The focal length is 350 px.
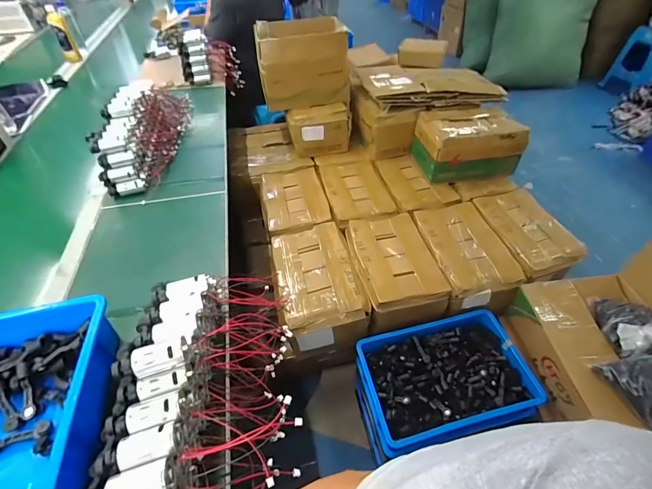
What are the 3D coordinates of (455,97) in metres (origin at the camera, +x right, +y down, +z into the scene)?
(0.481, -0.545, 1.256)

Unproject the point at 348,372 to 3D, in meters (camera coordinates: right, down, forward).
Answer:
(0.078, 0.428, 1.183)

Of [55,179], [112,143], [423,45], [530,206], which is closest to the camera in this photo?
[112,143]

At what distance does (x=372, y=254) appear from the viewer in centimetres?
108.6

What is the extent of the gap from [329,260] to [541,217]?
0.744m

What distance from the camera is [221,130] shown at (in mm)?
1167

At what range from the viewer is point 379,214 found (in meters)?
1.206

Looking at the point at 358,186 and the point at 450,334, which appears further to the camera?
the point at 358,186

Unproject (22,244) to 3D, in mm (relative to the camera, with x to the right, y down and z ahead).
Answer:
(-753, 0, 903)

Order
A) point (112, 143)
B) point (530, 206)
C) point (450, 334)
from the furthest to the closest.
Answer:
point (530, 206)
point (450, 334)
point (112, 143)

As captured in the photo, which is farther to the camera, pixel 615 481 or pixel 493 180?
pixel 493 180

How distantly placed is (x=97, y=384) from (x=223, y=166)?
2.142 feet

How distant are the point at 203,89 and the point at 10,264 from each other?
937mm

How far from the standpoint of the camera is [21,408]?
531 millimetres

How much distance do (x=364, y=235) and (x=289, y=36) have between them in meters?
0.759

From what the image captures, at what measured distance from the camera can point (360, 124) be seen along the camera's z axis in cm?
149.6

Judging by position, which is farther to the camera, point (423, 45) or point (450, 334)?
point (423, 45)

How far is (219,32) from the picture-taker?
1643 mm

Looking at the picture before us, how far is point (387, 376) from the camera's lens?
92.5 centimetres

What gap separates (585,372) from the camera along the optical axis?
32.37 inches

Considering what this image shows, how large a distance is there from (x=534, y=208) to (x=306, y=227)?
796mm

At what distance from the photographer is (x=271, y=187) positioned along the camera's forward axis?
1369 millimetres

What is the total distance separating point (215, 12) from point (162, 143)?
0.931 m
